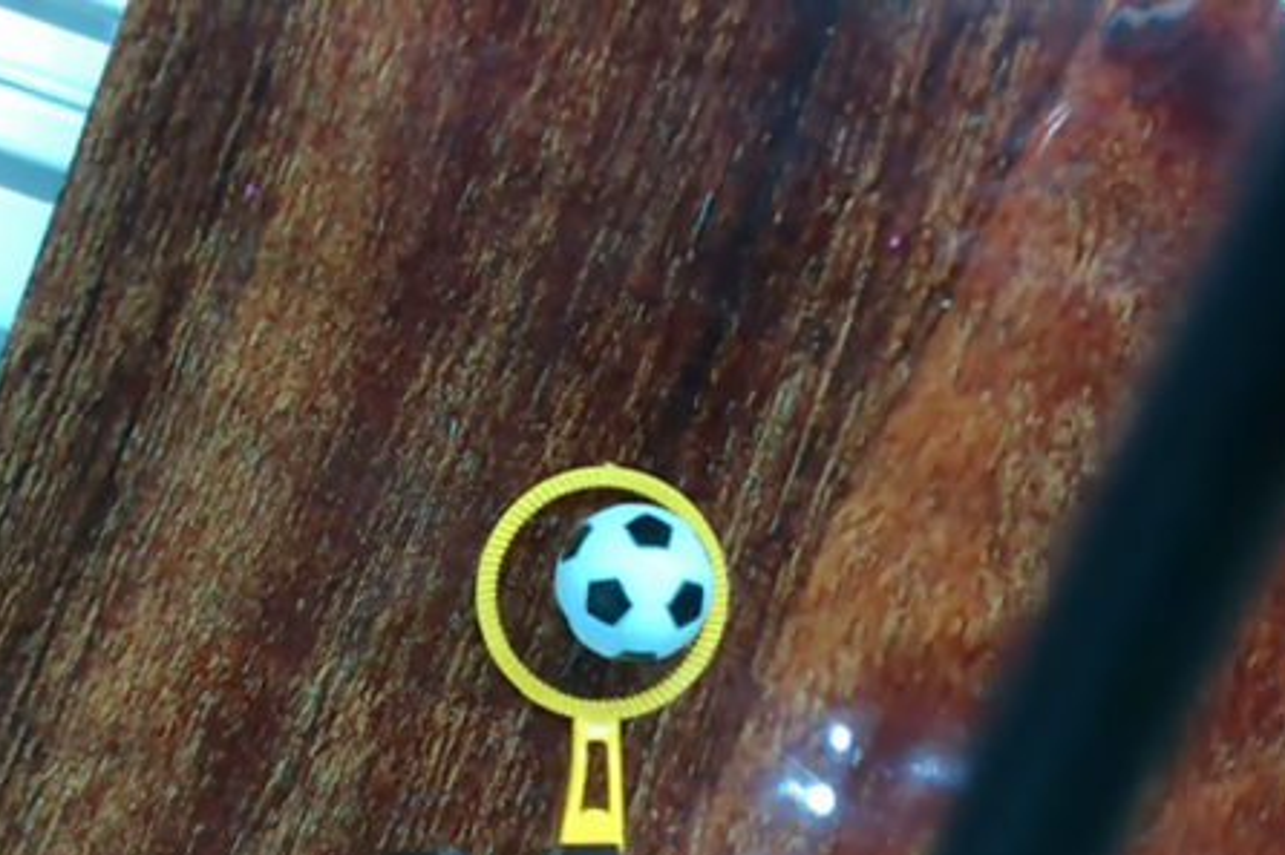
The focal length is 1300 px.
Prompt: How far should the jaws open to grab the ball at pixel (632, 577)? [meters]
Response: 0.033 m

